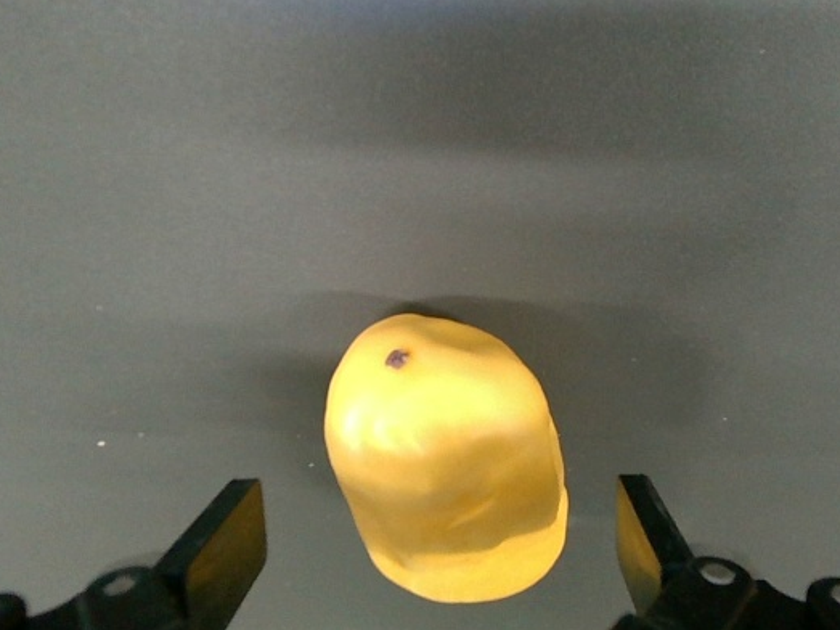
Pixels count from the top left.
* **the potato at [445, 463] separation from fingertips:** 3.3 cm
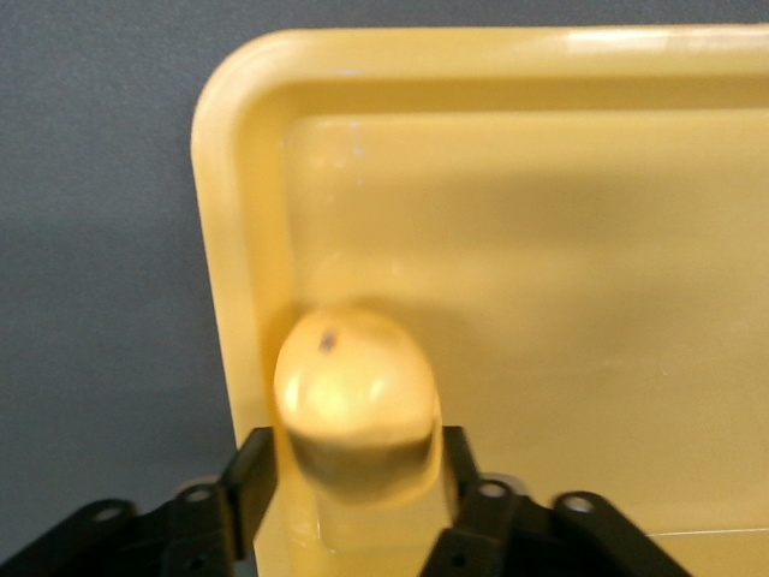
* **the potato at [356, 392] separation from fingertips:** 4.1 cm
